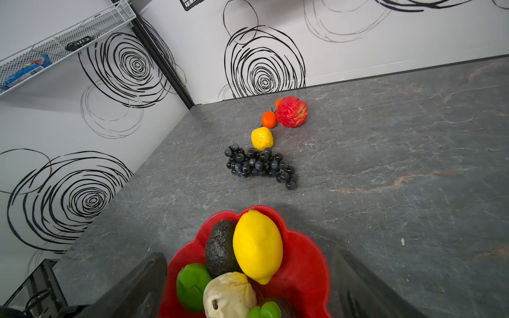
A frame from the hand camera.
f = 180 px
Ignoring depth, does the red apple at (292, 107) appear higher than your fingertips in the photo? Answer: Yes.
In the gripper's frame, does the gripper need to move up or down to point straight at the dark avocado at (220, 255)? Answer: Down.
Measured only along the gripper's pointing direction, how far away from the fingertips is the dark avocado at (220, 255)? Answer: Approx. 10.9 centimeters.
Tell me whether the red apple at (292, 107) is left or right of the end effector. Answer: Right.
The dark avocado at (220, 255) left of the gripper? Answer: Yes.
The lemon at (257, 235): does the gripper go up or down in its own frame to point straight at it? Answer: Down.
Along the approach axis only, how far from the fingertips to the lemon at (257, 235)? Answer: Approx. 10.7 centimeters.
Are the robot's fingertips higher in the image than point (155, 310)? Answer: Yes.
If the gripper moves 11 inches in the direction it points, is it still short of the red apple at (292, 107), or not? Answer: Yes.
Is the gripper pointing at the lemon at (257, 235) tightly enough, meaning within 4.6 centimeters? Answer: No.
